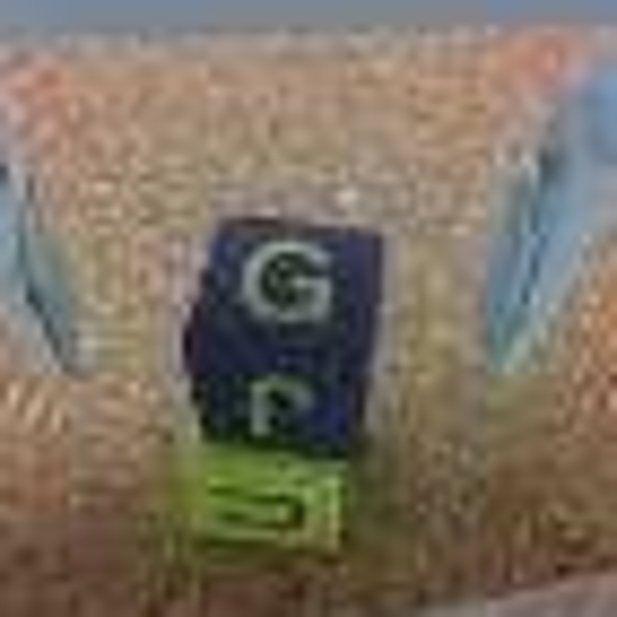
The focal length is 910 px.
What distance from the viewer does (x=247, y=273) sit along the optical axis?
179 mm

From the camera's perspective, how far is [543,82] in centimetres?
32.4

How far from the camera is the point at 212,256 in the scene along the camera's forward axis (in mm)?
182

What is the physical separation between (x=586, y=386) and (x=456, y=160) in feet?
0.30

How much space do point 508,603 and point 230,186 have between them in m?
0.15

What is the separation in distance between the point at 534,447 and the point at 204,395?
0.318 ft

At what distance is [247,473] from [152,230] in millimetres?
112

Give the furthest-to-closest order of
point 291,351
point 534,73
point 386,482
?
point 534,73 → point 386,482 → point 291,351

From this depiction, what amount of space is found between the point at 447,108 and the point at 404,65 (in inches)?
1.07

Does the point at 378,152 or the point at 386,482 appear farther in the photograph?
the point at 378,152

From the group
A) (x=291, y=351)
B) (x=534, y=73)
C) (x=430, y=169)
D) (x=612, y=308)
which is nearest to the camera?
(x=291, y=351)

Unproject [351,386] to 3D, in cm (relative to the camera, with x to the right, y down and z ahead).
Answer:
(0.8, 1.5, 17.0)

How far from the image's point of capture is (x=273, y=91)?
1.059ft

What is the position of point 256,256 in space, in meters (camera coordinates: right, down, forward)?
(-0.010, -0.010, 0.182)

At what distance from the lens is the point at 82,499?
0.23 m

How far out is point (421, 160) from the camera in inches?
11.83

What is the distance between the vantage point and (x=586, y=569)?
0.705 ft

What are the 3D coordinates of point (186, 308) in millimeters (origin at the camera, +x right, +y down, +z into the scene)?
(-35, 0, 263)

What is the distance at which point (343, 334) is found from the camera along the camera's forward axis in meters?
0.17

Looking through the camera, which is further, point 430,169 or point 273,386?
point 430,169

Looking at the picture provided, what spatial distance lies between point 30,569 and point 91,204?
12.0 cm

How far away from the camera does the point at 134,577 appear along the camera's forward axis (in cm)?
21.4

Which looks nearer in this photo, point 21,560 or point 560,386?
point 21,560
